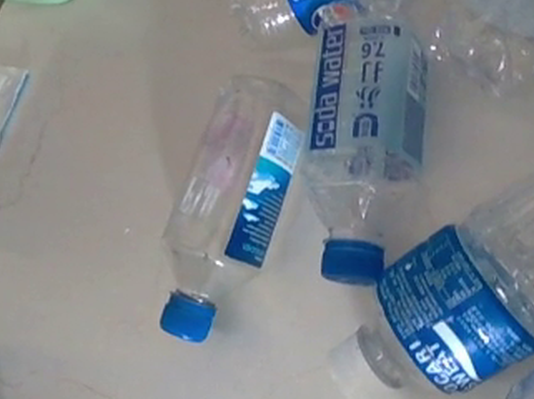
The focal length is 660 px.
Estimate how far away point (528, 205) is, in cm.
27.4
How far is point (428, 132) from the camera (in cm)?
37.6
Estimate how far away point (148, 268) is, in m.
0.466
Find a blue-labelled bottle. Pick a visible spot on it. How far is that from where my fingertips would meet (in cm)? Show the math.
Where the fingertips would meet: at (262, 350), depth: about 9.4 cm
Blue-labelled bottle: at (365, 153), depth: about 33.6 cm
Forward = object depth - fingertip depth = 33.6 - 9.4 = 24.2 cm
Right of the fingertips: about 5.6 cm
Down from the fingertips: about -1.4 cm
Distance = sqrt(forward^2 + right^2 + down^2) = sqrt(24.2^2 + 5.6^2 + (-1.4)^2) = 24.9 cm
